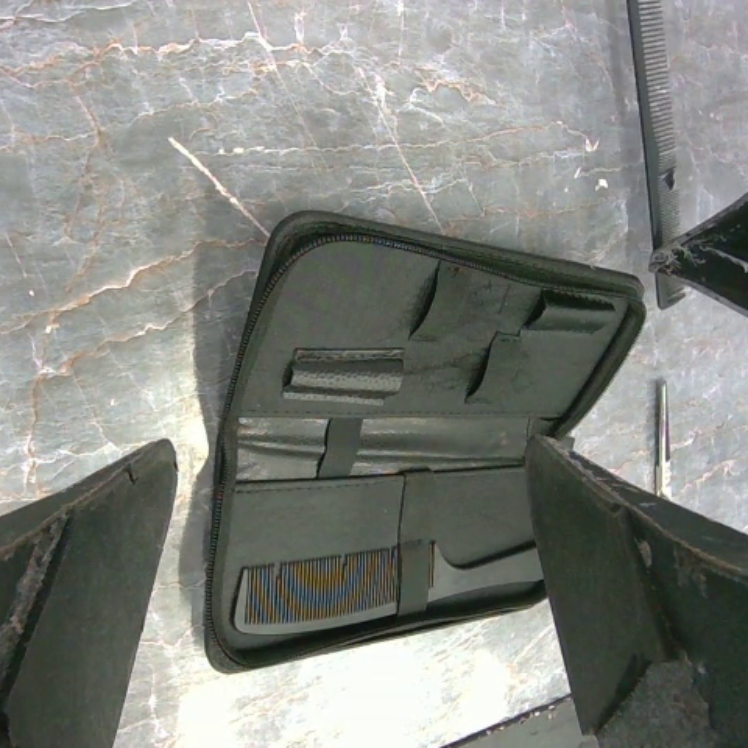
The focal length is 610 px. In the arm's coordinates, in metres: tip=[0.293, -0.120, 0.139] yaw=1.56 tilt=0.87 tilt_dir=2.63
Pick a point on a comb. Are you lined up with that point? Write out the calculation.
Comb: at (332, 591)
Where the gripper would land if it went straight down: (202, 382)
Error right in the picture ≈ 0.058 m
Error up in the picture ≈ -0.106 m
Picture right, in the arm's axes = (cos(yaw), sin(yaw)) = (cos(1.56), sin(1.56)) = (0.011, 1.000)
Picture up, in the arm's axes = (-sin(yaw), cos(yaw)) = (-1.000, 0.011)
Move = error right * picture right + error up * picture up = 0.058 * (0.011, 1.000) + (-0.106) * (-1.000, 0.011) = (0.107, 0.057) m
New position = tip + move = (0.293, -0.120) + (0.107, 0.057) = (0.400, -0.063) m
Length of the move = sqrt(0.107^2 + 0.057^2) = 0.121 m
Lined up (within 0.02 m)? 0.121 >= 0.02, so no
